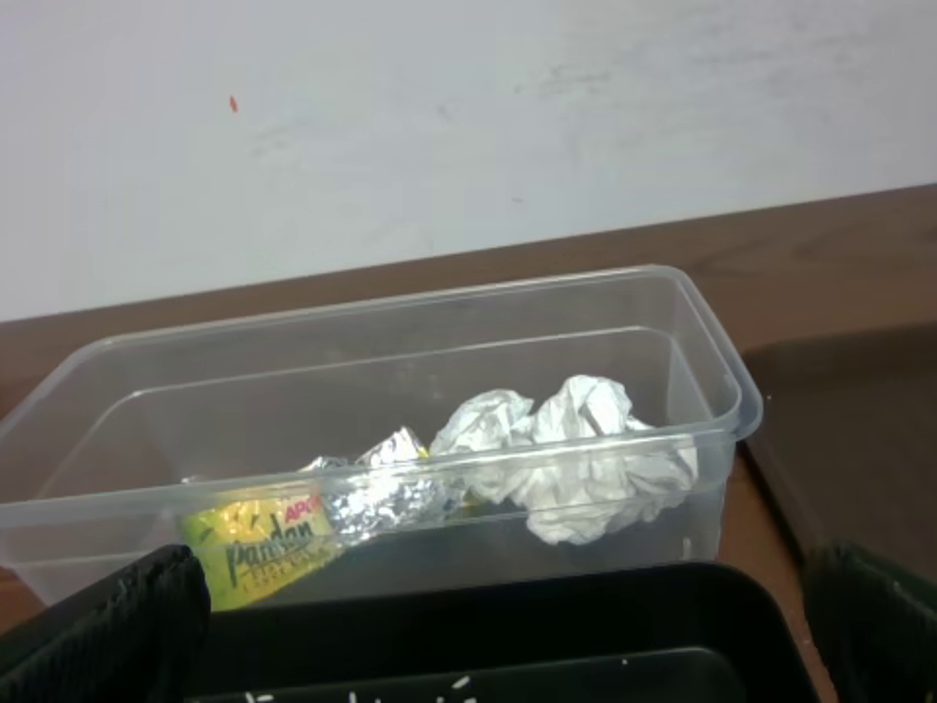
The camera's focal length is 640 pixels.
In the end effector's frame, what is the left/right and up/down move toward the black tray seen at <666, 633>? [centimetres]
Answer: 6.6 centimetres to the right; 13.6 centimetres down.
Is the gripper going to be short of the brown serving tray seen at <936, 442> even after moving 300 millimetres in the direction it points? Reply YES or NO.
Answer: NO.
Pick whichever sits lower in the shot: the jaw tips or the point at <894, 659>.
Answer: The point at <894, 659>.
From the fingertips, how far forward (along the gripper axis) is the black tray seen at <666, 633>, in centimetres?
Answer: 10.4 centimetres.
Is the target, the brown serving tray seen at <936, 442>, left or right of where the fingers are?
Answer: Right.
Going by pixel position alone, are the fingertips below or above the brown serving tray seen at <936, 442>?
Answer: Below.
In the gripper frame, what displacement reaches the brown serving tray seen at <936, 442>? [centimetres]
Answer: 22.4 centimetres to the right; 11.1 centimetres down; 19.9 centimetres forward.
